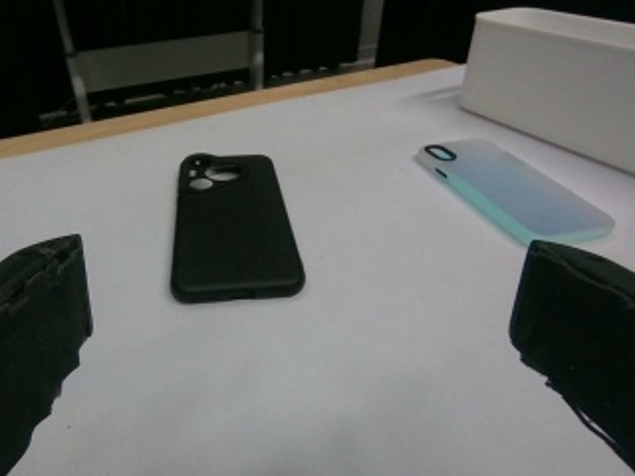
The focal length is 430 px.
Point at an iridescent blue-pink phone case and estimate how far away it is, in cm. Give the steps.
Position in the image: (516, 189)
Edge pixels: (430, 145), (583, 241)
Size in pixels = sqrt((583 - 430)**2 + (241 - 145)**2) = 181 px
Physical size ~ 14.3 cm
Depth = focal length * physical size / size in pixels = 430 * 14.3 / 181 = 34.0 cm
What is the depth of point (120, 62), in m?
1.624
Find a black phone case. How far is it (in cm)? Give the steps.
Position in the image: (233, 227)
Edge pixels: (175, 228), (290, 228)
Size in pixels = 290 - 175 = 115 px
Physical size ~ 7.5 cm
Depth = focal length * physical size / size in pixels = 430 * 7.5 / 115 = 28.0 cm
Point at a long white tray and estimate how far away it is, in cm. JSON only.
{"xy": [580, 90], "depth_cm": 37.4}
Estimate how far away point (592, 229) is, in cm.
29.1
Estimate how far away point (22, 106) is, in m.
1.538
